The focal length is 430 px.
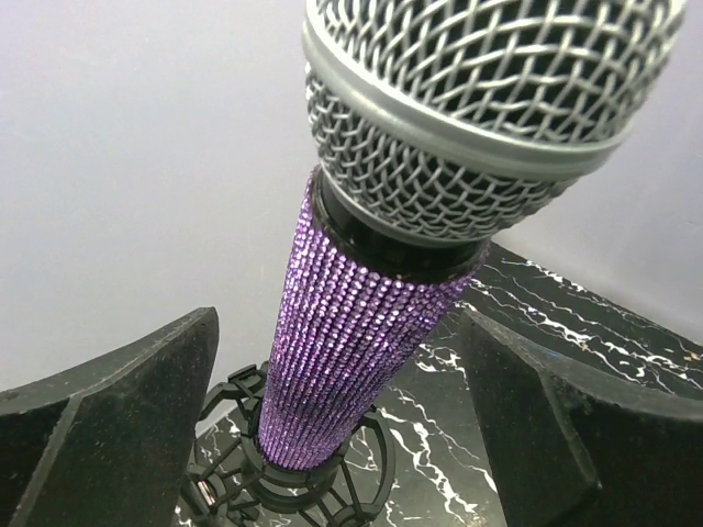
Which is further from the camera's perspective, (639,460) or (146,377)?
(146,377)

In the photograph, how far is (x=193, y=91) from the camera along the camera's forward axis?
329mm

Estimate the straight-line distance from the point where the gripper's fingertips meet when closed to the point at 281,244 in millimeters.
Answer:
337

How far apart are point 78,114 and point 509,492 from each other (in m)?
0.322

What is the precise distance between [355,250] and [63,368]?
371mm

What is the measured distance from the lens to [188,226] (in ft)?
1.255

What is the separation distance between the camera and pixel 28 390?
77mm

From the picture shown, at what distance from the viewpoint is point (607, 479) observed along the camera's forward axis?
6.7 centimetres

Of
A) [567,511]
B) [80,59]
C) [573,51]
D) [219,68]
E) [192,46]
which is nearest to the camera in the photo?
[573,51]

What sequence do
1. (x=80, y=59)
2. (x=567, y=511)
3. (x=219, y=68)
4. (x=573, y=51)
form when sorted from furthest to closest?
1. (x=219, y=68)
2. (x=80, y=59)
3. (x=567, y=511)
4. (x=573, y=51)

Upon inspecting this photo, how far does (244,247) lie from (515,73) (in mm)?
406

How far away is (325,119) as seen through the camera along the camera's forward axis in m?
0.071

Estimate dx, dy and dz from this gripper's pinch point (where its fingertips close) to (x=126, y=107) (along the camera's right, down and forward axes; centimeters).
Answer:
(-15.1, -13.1, 15.1)

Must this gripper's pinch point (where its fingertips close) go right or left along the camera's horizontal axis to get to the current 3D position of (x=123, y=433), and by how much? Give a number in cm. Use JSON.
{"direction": "left", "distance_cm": 4.2}

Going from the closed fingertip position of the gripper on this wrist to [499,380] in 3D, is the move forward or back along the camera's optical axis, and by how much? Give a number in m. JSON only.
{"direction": "back", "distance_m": 0.038}

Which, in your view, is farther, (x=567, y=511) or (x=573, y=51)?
(x=567, y=511)

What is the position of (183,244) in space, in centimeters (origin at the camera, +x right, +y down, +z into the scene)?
(-14.4, -2.1, 38.9)

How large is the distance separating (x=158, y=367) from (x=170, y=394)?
11 millimetres

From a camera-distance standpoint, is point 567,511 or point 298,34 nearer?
point 567,511

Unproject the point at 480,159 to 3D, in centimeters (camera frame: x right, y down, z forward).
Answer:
(1.9, -1.5, 6.0)

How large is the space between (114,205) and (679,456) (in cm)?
35.7

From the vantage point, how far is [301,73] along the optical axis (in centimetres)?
38.9

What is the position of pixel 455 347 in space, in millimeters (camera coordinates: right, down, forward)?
(154, 111, 593)

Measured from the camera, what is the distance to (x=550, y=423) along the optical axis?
84mm

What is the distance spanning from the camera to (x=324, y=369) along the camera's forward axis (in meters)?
0.124

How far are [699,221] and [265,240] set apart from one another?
0.532 meters

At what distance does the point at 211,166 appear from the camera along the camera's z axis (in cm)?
37.0
